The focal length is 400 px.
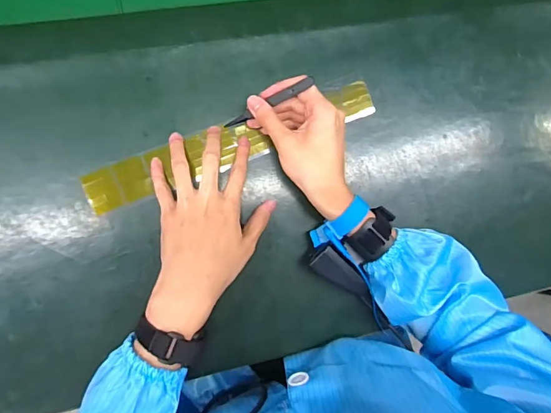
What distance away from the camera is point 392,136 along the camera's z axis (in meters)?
0.46

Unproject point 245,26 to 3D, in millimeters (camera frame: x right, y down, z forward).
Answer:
(-31, -194, 436)

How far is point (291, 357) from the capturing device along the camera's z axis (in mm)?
438

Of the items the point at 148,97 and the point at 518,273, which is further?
the point at 518,273

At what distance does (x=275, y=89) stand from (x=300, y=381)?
284 mm

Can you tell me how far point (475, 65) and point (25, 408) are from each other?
62.2 centimetres

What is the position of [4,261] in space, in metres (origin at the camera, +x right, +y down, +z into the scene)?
(-0.269, 0.054, 0.431)

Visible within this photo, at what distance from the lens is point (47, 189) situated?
0.43 metres

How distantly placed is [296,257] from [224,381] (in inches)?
7.83

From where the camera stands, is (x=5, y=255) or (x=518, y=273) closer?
(x=5, y=255)

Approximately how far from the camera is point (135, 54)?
1.400 feet

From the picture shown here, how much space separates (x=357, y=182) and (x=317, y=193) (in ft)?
0.27

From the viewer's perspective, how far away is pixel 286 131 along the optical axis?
0.39 metres

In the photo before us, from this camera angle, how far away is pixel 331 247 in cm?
41.7

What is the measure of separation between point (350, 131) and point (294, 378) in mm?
270

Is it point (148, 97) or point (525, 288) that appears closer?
point (148, 97)

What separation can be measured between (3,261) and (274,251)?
0.889 ft

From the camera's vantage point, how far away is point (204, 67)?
0.44 metres

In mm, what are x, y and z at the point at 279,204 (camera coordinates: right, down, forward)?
(5, -2, 455)

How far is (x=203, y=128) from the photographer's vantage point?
450 millimetres

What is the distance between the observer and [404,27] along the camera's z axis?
0.46m
